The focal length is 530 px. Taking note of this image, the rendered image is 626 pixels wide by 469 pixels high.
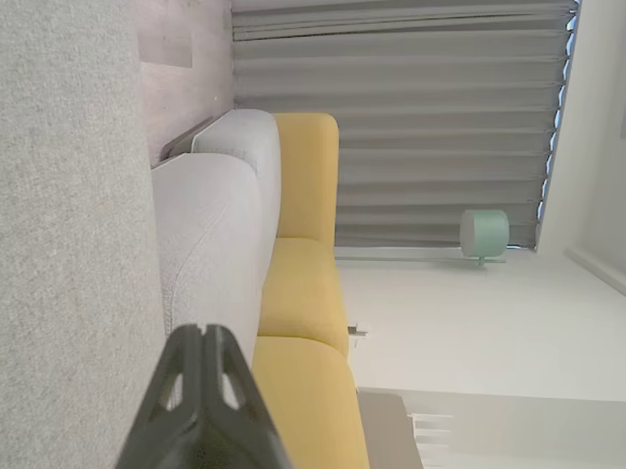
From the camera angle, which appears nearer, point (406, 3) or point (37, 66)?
point (37, 66)

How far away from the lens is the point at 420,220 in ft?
12.99

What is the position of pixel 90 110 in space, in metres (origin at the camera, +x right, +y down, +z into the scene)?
(-0.107, -0.061, 0.250)

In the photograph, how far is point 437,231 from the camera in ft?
13.08

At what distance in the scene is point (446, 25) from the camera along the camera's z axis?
360.2 centimetres

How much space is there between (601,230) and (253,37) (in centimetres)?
250.4

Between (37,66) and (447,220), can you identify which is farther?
(447,220)

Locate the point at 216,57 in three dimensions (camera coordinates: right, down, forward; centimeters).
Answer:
(-51.7, -93.7, 288.8)

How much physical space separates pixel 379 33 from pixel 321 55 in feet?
1.21

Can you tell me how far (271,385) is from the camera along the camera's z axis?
58.57 inches

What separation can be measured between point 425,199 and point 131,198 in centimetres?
371.1

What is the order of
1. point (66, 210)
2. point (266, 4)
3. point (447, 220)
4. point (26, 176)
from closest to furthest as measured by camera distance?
point (26, 176)
point (66, 210)
point (266, 4)
point (447, 220)

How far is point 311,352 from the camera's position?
1.72 metres

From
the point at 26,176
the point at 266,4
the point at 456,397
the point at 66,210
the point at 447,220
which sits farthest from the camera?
the point at 447,220

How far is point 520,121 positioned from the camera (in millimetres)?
3792

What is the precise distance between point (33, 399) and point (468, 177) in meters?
3.88

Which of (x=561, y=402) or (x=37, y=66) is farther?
(x=561, y=402)

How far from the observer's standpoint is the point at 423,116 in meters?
3.75

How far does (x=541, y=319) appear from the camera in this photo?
2861 mm

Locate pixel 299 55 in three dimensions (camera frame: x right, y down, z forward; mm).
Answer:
(-104, -1140, 3603)

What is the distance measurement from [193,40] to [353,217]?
194.4cm

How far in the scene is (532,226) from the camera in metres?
3.99

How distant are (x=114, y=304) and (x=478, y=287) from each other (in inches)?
124.88
